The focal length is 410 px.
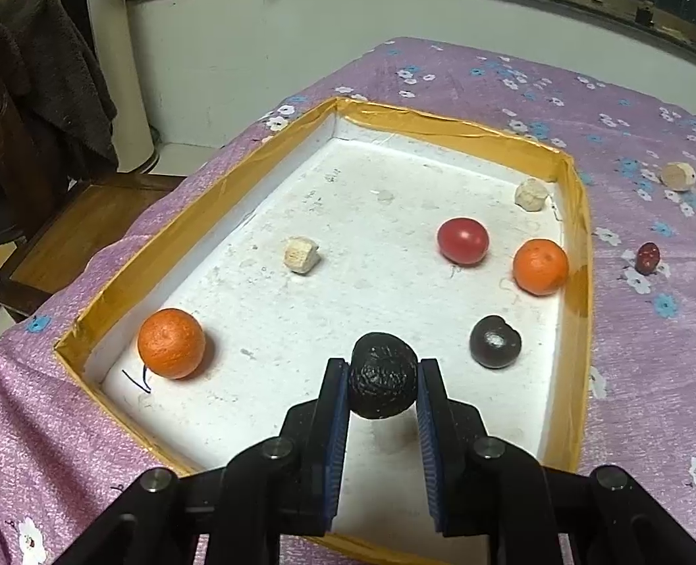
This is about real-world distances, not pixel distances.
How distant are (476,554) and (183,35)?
1901 mm

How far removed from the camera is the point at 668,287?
0.758 feet

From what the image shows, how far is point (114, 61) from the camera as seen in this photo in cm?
130.9

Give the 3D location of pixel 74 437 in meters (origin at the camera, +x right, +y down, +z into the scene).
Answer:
(-0.135, 0.077, 0.155)

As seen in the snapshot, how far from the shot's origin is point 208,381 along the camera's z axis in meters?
0.19

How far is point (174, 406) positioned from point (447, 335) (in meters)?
0.14

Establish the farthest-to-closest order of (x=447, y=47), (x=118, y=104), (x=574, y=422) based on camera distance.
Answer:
(x=118, y=104) → (x=447, y=47) → (x=574, y=422)

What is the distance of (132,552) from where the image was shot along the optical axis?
4.7 cm

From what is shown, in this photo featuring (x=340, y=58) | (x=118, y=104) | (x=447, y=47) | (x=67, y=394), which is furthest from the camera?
(x=118, y=104)

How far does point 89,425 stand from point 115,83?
174.4 cm

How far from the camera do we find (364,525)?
5.67 inches

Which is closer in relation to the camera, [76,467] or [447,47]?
[76,467]

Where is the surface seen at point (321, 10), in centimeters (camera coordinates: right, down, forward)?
(-11.4, -95.0, 119.3)

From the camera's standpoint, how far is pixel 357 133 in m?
0.35

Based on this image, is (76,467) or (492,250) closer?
(76,467)

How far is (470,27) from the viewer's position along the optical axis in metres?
1.07

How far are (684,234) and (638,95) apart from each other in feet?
1.47

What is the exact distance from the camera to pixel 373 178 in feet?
1.02

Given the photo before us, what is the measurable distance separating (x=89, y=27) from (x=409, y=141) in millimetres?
1566

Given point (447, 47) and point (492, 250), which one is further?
point (447, 47)

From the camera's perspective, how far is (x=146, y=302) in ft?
0.68

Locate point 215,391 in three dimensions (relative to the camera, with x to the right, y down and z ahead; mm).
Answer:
(-65, 53, 187)

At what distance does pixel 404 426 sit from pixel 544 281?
116 millimetres
